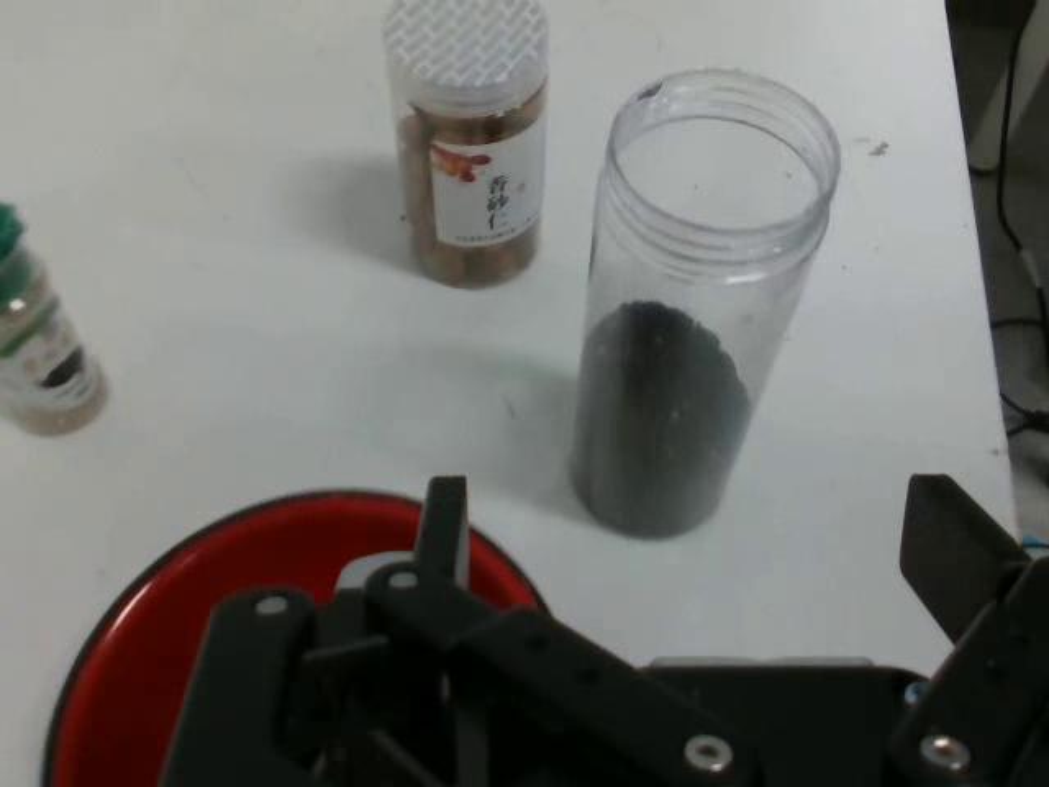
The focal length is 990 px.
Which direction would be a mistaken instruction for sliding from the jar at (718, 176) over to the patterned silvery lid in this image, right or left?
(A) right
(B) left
A
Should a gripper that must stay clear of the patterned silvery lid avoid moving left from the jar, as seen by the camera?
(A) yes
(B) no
A
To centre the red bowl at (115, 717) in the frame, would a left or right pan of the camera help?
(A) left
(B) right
A
